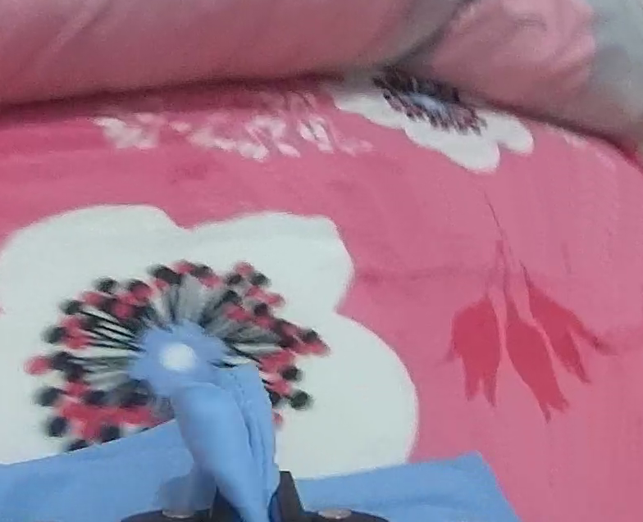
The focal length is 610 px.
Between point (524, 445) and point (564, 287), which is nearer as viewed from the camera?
point (524, 445)

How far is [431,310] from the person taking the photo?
1.162 feet

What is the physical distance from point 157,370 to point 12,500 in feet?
0.320

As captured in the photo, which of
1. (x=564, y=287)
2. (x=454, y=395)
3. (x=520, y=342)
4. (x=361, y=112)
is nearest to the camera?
(x=454, y=395)

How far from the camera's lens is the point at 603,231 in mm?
514

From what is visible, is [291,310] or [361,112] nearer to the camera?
[291,310]

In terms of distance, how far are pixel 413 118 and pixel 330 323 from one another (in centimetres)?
29.7

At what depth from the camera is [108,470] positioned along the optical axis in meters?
0.198

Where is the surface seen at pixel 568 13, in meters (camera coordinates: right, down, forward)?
(0.274, -0.275, 0.594)

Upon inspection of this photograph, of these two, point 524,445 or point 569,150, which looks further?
point 569,150

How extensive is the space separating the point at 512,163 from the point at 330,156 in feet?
0.661

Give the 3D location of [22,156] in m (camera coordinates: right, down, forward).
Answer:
(-0.186, -0.071, 0.352)

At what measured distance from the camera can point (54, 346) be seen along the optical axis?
25.8 cm

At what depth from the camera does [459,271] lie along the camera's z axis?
0.392 metres

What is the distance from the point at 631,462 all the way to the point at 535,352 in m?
0.090

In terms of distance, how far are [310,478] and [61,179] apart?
0.231m

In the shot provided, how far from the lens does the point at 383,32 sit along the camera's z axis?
504 mm

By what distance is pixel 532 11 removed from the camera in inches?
22.61

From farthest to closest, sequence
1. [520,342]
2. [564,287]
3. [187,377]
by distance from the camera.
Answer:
[564,287] → [520,342] → [187,377]

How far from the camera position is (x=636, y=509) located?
0.285 metres

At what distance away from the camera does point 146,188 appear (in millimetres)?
358

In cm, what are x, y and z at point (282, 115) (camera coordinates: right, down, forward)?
(-2.9, -11.6, 47.4)

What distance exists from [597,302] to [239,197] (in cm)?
26.7
